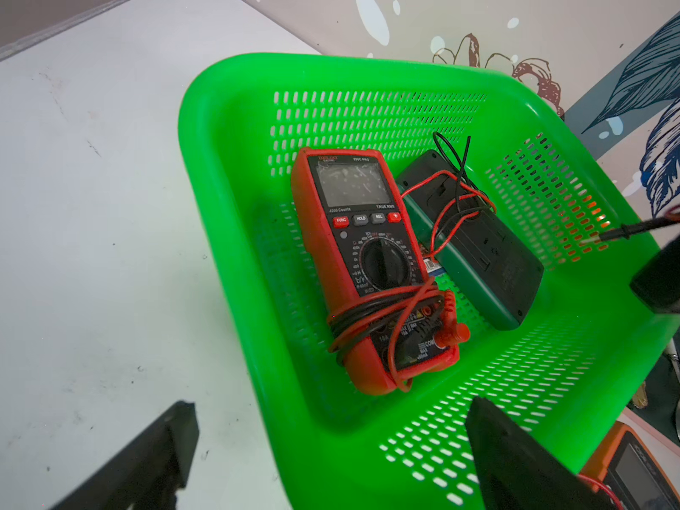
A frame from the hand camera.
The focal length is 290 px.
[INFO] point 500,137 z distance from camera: 13 inches
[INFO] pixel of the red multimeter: 368,270
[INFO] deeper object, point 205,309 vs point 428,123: point 428,123
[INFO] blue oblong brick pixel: no blue oblong brick visible
